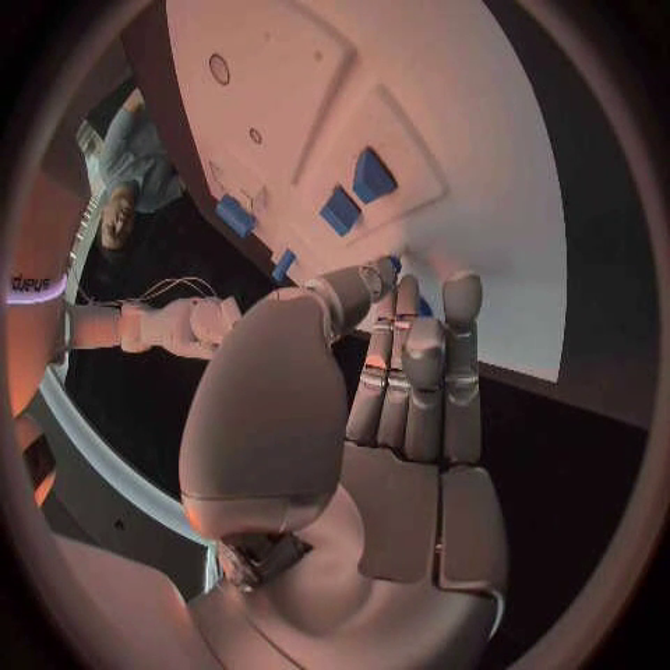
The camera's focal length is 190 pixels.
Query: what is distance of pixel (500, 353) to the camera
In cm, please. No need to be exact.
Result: 14 cm.
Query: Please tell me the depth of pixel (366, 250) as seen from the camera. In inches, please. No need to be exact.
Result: 6 in.
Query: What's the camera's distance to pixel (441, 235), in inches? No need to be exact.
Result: 4 in.
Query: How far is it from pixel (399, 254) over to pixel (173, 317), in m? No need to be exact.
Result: 0.43 m.
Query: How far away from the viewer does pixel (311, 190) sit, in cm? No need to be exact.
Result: 13 cm.
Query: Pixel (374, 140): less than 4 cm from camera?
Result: No.
